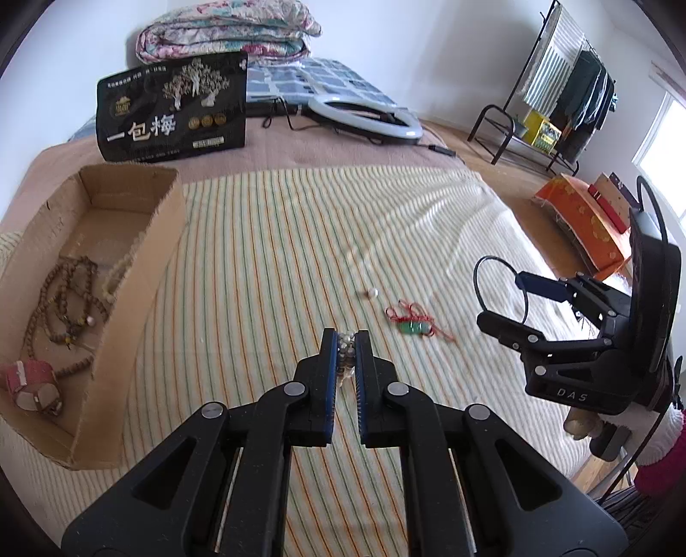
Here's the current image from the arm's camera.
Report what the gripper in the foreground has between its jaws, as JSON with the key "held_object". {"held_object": "beaded bracelet"}
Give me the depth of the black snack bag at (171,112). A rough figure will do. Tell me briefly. 26cm.
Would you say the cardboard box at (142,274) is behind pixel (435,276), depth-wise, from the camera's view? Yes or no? no
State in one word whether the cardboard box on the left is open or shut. Open
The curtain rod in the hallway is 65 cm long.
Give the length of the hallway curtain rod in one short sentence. The hallway curtain rod is 65 cm long.
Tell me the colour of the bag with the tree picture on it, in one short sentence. The bag is black.
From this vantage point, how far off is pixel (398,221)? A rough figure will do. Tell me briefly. It's roughly 31cm from the lens.
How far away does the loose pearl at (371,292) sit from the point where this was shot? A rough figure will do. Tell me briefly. 24cm or so.
